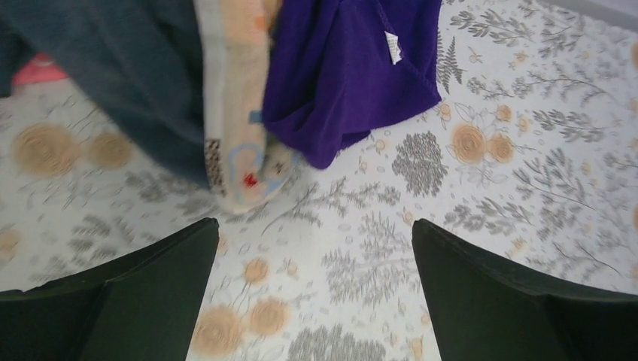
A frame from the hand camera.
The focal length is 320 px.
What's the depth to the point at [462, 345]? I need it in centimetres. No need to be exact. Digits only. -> 10
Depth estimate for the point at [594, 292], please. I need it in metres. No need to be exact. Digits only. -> 0.07
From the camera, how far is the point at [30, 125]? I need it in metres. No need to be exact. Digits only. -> 0.23
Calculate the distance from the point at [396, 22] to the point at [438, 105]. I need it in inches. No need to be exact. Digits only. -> 3
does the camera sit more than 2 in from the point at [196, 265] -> Yes
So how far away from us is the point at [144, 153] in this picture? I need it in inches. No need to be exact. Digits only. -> 9
